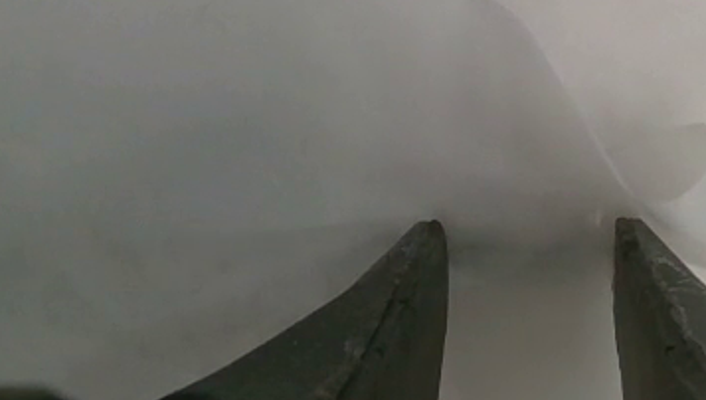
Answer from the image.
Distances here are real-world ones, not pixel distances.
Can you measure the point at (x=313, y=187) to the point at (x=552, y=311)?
About 1.9 inches apart.

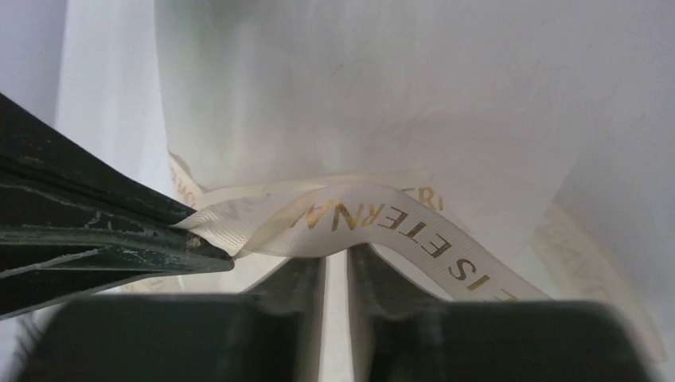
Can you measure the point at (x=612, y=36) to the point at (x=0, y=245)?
About 7.5 inches apart.

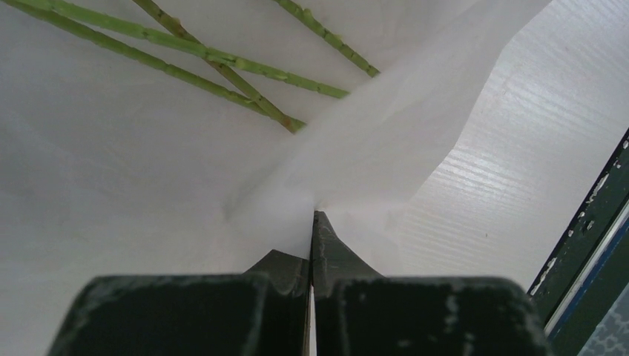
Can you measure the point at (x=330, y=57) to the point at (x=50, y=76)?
About 4.8 inches apart.

